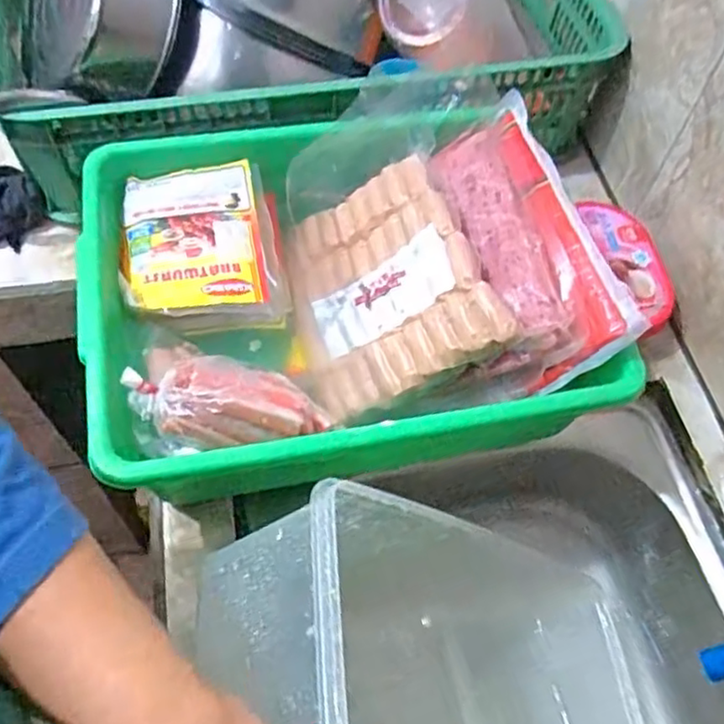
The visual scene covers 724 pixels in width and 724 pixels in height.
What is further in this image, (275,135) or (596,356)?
(275,135)

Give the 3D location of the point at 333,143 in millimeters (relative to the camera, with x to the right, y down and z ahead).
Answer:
(-24, -186, 574)

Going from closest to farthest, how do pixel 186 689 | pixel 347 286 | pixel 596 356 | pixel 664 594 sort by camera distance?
1. pixel 186 689
2. pixel 596 356
3. pixel 347 286
4. pixel 664 594

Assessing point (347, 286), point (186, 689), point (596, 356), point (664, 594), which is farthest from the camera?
point (664, 594)

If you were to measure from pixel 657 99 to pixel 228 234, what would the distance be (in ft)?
1.366

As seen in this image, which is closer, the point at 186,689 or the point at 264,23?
the point at 186,689

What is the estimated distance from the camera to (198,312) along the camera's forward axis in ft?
1.723

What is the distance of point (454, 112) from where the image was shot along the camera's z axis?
0.599 m

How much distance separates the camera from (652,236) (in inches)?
25.54

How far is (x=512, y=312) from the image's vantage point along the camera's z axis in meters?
0.500

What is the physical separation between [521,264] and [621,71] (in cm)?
31.3

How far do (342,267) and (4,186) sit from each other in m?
0.344

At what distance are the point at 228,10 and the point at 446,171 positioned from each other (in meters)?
0.240

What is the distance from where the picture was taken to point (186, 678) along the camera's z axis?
27.0 centimetres

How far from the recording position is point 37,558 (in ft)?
0.909

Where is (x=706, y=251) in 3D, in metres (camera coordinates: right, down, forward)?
(0.300, -0.096, 0.587)

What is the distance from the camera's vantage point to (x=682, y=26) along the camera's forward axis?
57.9 centimetres

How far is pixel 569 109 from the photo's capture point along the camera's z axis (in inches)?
27.81

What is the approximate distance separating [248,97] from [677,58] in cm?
38.0

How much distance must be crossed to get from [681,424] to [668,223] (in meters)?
0.187

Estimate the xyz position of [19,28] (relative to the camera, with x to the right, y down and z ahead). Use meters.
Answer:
(-0.334, -0.326, 0.659)

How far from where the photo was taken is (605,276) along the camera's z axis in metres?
0.485
